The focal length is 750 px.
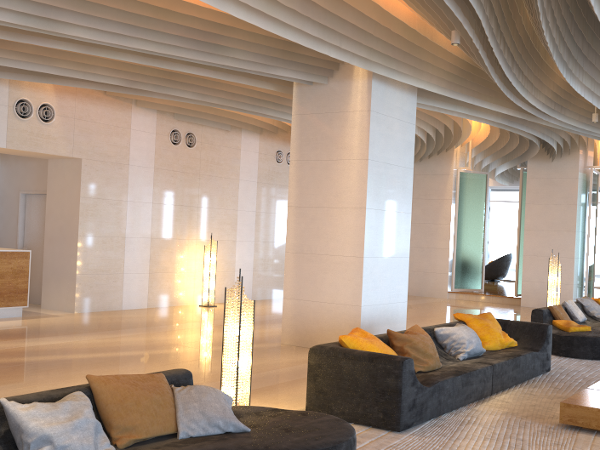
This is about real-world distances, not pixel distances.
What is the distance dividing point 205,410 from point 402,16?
5402mm

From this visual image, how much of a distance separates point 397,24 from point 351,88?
1.42 m

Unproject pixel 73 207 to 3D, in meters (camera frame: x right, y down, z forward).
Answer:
(-3.81, -0.30, 12.98)

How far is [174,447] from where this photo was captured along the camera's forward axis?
162 inches

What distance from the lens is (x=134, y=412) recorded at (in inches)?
168

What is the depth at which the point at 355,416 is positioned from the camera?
19.5ft

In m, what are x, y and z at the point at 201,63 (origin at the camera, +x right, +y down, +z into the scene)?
(-1.18, -1.95, 9.19)

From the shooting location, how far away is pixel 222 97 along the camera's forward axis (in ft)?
39.1

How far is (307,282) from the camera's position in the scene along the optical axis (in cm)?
1007

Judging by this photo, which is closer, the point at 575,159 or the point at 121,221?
the point at 121,221

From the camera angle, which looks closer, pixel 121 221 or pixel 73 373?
pixel 73 373

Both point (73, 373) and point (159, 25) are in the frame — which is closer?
point (73, 373)

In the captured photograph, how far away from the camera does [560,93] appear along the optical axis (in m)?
11.0

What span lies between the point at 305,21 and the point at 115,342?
15.8 ft

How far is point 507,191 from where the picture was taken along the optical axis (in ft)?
86.2

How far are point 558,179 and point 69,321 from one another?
11.6 meters

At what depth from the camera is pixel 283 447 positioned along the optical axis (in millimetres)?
4146

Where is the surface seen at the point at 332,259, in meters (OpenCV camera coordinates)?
(0.42, 0.46, 9.85)

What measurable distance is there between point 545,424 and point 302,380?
2567 mm

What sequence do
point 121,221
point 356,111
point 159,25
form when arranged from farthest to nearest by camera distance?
point 121,221, point 356,111, point 159,25

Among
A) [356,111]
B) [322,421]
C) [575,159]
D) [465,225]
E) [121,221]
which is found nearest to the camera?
[322,421]

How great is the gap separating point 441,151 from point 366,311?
33.5 feet

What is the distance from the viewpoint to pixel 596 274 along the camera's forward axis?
80.0ft
